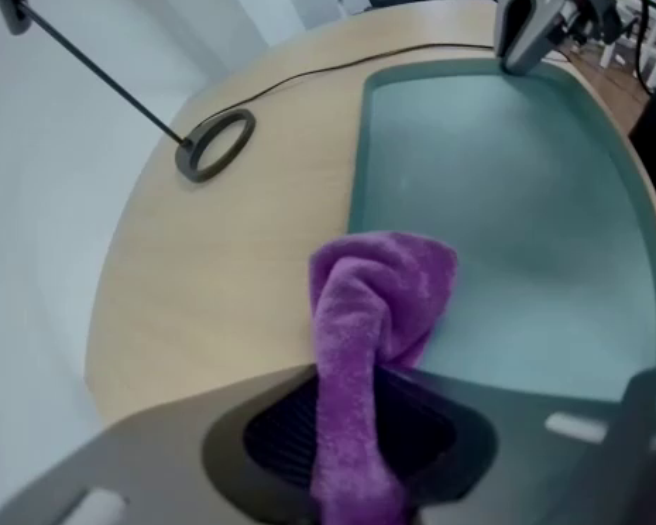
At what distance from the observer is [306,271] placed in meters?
0.159

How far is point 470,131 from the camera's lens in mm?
140

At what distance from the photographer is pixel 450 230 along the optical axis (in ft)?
0.411

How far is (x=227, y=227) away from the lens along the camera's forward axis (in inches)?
8.36

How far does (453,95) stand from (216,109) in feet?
1.473

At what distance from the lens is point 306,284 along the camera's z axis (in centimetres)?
15.5

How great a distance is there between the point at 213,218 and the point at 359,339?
217 millimetres

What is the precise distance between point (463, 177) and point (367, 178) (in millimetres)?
73

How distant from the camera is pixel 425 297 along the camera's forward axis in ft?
0.385

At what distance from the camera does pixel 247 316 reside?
0.546 ft

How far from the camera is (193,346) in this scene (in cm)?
18.0

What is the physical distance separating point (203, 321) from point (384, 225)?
18.4cm

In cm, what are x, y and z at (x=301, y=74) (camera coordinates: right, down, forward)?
(-4.3, -30.5, 27.4)

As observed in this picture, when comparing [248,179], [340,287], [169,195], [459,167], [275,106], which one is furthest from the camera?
[169,195]

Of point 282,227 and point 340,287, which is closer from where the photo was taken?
point 340,287

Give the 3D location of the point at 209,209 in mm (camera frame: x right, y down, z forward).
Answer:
(-147, -66, 239)

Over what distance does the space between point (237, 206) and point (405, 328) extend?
20.2cm

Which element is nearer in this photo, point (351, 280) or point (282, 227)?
point (351, 280)

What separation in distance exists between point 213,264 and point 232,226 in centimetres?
4.4

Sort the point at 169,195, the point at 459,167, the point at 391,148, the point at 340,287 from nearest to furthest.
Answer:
the point at 340,287 → the point at 459,167 → the point at 391,148 → the point at 169,195

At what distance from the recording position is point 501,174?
4.78 inches

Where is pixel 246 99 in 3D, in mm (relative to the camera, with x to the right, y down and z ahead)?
(-151, -302, 321)

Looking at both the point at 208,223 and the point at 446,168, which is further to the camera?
the point at 208,223
